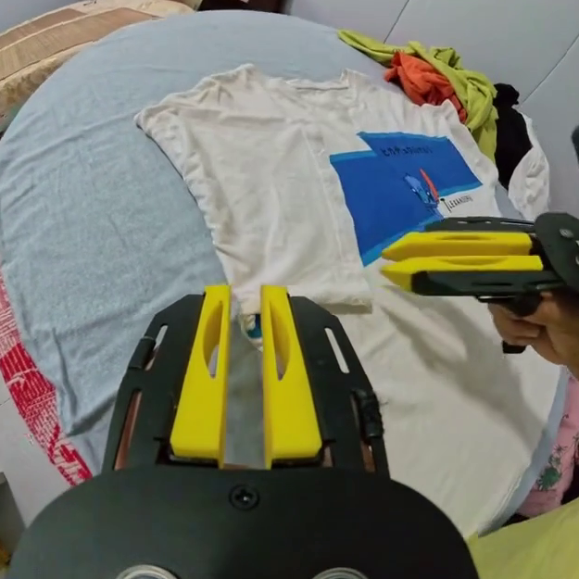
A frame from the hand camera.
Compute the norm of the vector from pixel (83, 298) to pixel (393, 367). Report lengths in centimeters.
about 28.6 cm
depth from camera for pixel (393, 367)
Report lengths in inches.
about 9.5 in
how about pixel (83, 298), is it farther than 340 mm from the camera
no
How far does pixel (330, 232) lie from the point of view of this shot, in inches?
about 10.4 in
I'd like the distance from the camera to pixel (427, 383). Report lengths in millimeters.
about 251 mm
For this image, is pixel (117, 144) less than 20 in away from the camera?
yes
